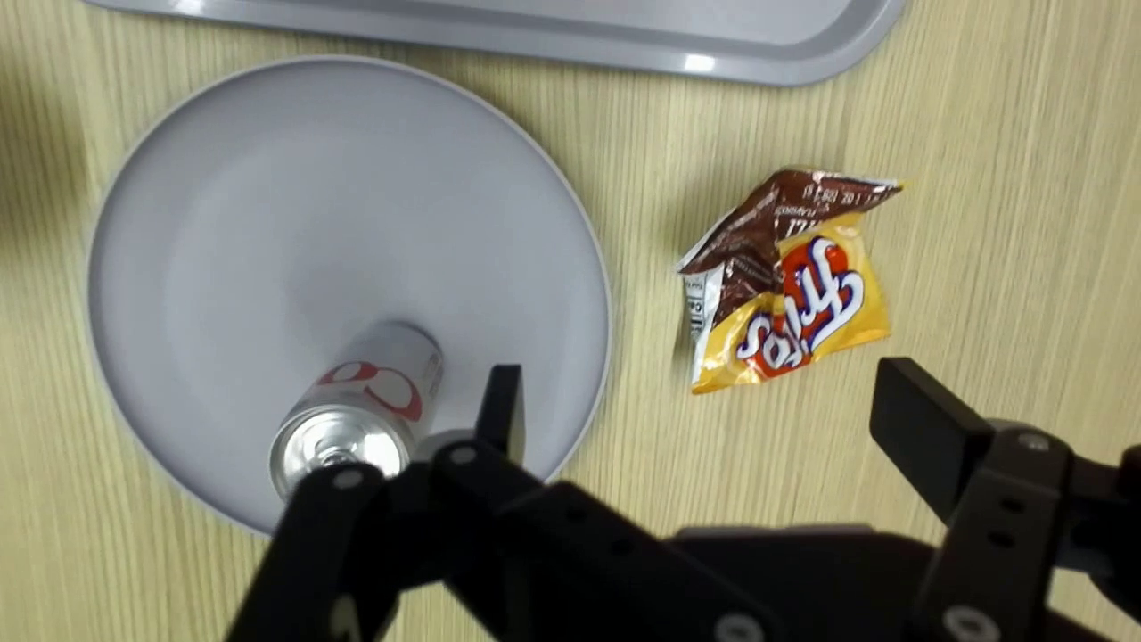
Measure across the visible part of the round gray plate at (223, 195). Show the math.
Physical size ≈ 26.0 cm
Opposite edges: (90, 333), (594, 236)
Apparent size = √((594 − 90)² + (333 − 236)²) = 513 px
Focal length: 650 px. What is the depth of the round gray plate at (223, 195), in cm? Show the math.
Distance = focal length × physical size / apparent size = 650 × 26.0 / 513 = 32.9 cm
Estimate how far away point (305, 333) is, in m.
0.346
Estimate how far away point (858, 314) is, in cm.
34.8
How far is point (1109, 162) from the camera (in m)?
0.349
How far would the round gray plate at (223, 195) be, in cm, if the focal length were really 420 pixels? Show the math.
Distance = focal length × physical size / apparent size = 420 × 26.0 / 513 = 21.3 cm
